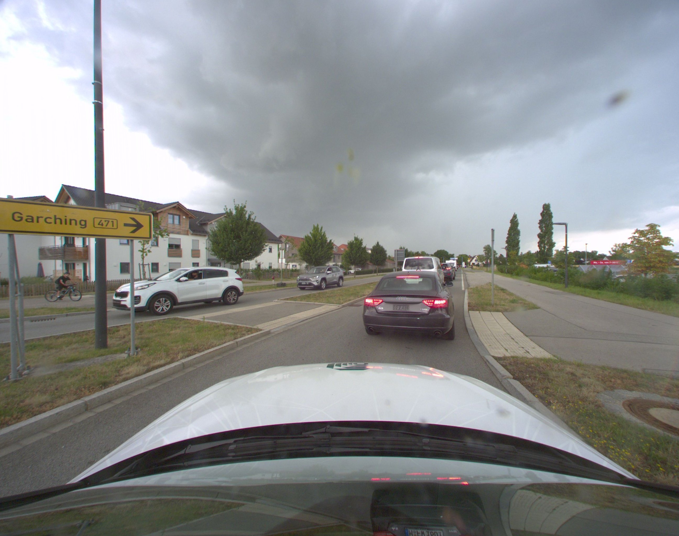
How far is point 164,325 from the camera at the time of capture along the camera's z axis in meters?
6.62

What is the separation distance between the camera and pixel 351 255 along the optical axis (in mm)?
41179

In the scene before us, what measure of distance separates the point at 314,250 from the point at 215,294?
2021cm

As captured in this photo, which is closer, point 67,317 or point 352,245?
point 67,317

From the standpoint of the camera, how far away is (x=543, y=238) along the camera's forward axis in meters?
66.3

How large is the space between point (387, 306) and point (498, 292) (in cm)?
1048

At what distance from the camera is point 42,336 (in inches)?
234

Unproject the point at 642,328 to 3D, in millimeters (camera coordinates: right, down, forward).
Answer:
(6539, 1335, 5561)

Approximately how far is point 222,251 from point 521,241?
74398 millimetres

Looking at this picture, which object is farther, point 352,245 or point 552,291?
point 352,245

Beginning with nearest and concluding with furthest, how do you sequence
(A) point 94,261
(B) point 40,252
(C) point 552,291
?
(C) point 552,291 → (A) point 94,261 → (B) point 40,252

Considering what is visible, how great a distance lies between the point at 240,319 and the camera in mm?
7438

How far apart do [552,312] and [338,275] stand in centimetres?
1375

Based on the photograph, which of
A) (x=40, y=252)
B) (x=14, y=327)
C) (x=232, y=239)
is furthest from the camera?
(x=40, y=252)

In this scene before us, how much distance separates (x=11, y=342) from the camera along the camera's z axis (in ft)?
16.7

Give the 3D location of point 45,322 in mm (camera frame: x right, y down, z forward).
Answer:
(-9105, 1683, 7733)

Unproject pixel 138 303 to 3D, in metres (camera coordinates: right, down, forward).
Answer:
(-6.54, 1.18, 8.09)

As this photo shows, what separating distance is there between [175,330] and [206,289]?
4.08m

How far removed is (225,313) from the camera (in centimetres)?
863

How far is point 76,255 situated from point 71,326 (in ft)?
80.3

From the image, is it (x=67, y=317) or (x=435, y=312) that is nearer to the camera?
(x=435, y=312)

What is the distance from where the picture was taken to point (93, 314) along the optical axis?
905 cm

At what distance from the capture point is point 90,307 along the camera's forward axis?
11.0 metres
